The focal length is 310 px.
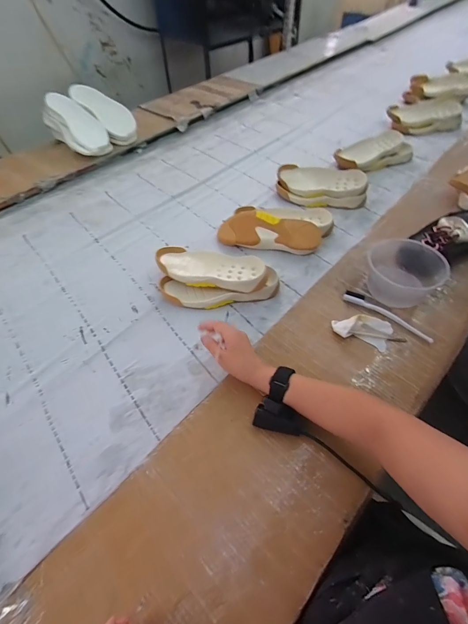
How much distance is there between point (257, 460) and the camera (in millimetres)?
443

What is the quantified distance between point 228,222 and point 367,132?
0.811 meters

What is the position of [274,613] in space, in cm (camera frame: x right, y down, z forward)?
(4.6, 34.1, 35.2)

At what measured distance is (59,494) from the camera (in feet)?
1.507

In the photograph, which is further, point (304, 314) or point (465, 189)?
point (465, 189)

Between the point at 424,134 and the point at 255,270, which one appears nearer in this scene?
the point at 255,270

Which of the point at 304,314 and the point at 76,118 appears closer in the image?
the point at 304,314

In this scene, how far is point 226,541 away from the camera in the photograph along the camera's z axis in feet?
1.280

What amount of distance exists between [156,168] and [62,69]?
1.623 meters

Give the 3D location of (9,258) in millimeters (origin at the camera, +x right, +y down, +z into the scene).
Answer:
(-563, -134, 779)

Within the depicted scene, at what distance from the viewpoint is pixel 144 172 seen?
102.3 cm

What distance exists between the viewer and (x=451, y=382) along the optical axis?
115.2 cm

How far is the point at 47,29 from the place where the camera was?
6.024 feet

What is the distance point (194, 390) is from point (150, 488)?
6.41 inches

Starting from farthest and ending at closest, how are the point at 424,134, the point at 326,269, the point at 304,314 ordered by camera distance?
the point at 424,134 > the point at 326,269 > the point at 304,314

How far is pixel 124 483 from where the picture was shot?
1.420 ft

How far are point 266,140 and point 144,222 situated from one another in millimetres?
608

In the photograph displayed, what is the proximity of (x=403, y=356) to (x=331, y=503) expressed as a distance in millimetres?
273

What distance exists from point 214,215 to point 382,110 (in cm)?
86.9

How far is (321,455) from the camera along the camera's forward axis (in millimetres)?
440

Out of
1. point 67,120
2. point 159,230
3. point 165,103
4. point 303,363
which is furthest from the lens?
point 165,103

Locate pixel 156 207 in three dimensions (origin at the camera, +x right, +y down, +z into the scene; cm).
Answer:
(-22.3, -30.0, 89.0)

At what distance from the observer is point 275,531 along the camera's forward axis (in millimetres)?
397
